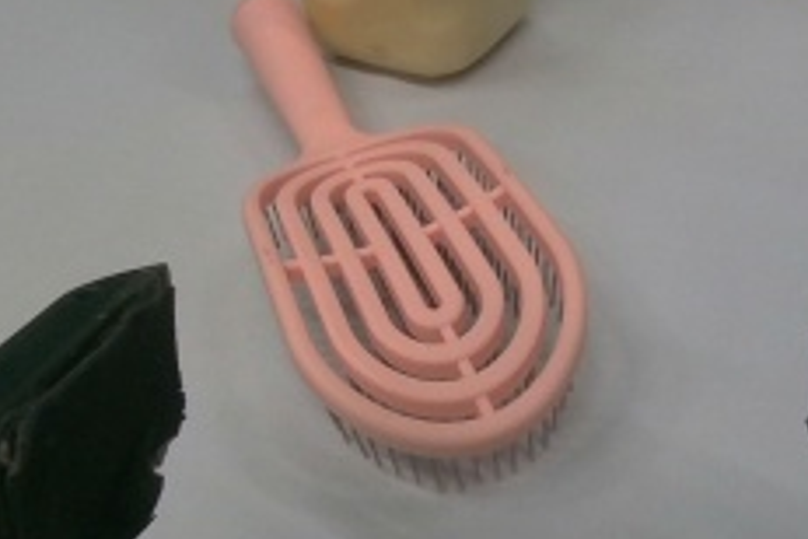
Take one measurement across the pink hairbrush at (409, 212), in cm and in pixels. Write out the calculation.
Physical span ≈ 7.4 cm
Opposite edges: (272, 306), (494, 154)
Apparent span = sqrt((494 - 272)^2 + (306 - 154)^2) = 269 px
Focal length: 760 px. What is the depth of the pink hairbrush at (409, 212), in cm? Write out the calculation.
Depth = focal length * physical span / apparent span = 760 * 7.4 / 269 = 20.9 cm
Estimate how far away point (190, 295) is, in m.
0.237
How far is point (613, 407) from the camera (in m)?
0.195
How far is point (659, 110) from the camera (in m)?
0.291
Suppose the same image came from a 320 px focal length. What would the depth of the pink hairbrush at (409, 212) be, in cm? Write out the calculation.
Depth = focal length * physical span / apparent span = 320 * 7.4 / 269 = 8.8 cm
